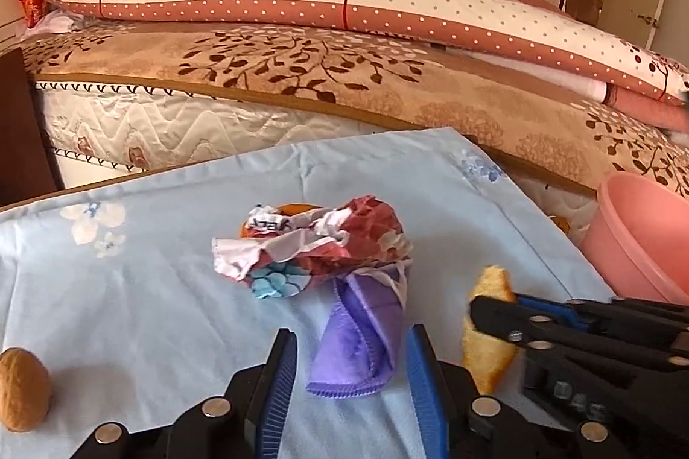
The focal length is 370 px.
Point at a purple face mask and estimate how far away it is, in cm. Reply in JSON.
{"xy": [359, 339], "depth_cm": 15.5}
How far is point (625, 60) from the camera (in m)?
0.465
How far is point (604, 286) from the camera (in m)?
0.217
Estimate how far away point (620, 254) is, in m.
0.230
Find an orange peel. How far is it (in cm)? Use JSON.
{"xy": [486, 359], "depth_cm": 16.1}
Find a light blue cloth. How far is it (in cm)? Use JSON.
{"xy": [120, 303], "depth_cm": 17.2}
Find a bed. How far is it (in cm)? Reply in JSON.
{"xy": [350, 44], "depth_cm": 53.0}
